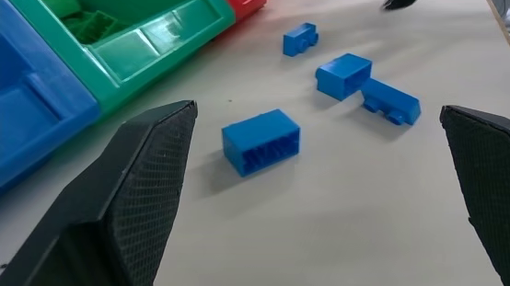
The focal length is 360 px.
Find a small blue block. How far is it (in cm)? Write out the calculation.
Pixel: (399, 107)
Endpoints: (362, 89), (418, 117)
Size in the image = √((418 - 362)² + (117 - 89)²) = 63 px
True size ≈ 3.6 cm
Distance = focal length × true size / size in the image = 360 × 3.6 / 63 = 20.6 cm
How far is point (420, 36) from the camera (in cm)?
30.8
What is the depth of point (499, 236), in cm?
7.4
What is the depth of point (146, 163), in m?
0.068
